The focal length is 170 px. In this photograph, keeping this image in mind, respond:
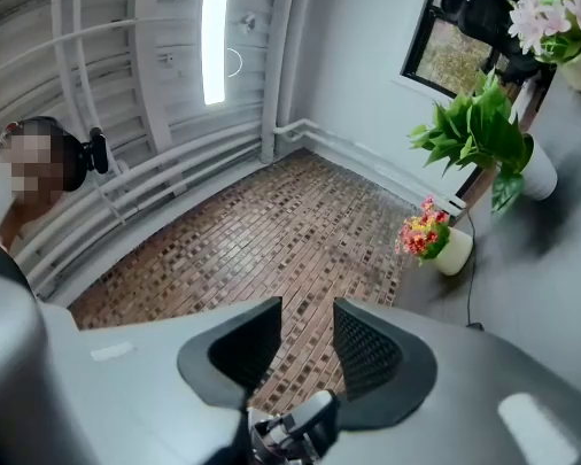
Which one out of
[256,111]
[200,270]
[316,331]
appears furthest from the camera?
[256,111]

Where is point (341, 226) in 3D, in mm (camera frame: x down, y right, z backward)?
(-52, 502, -1661)

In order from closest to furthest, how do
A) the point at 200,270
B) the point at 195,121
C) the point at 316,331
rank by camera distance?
the point at 316,331 → the point at 200,270 → the point at 195,121

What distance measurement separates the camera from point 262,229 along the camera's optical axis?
5.096 ft

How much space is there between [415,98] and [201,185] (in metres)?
2.51

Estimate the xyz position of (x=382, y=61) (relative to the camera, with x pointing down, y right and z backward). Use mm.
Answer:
(-1777, 932, -1147)

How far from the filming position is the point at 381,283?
134.5 cm

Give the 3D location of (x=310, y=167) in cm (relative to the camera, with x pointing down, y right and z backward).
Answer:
(-88.5, 26.4, -222.7)

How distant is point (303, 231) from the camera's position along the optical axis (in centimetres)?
158.5

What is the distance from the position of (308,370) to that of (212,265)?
98.3 centimetres

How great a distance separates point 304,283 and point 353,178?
159.7cm

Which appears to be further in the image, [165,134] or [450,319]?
[165,134]

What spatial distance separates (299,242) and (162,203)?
57.27 inches

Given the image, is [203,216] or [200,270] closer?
[200,270]

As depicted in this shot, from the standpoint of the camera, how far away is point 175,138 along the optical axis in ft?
4.96

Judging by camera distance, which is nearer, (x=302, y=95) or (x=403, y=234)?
(x=403, y=234)

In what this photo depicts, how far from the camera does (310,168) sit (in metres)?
2.21

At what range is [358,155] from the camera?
1.90 m

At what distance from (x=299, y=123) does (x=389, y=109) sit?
3.620ft

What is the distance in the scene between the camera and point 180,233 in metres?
1.43

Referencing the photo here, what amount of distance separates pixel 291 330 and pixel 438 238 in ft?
3.43

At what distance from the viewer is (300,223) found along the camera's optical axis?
64.37 inches

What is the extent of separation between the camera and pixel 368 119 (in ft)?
5.43
